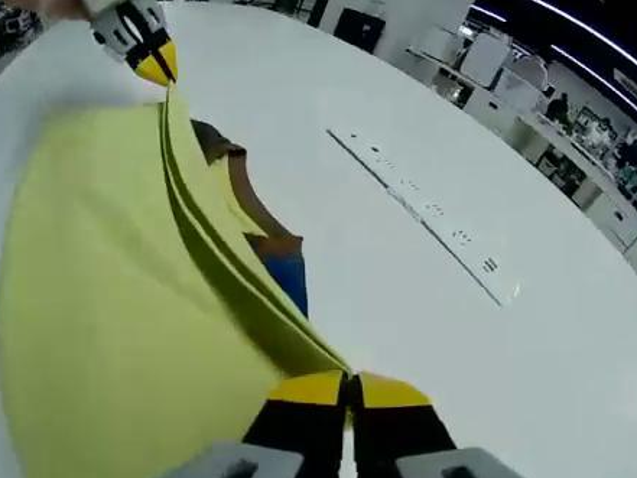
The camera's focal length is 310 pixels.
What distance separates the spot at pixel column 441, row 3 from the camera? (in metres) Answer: Approximately 2.061m
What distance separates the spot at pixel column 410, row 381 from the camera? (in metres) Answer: Approximately 0.168m
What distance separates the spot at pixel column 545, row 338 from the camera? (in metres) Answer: Approximately 0.221m
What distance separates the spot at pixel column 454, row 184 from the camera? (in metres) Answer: Approximately 0.382m
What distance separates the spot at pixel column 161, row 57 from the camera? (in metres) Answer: Approximately 0.258m
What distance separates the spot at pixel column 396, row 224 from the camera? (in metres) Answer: Approximately 0.276m
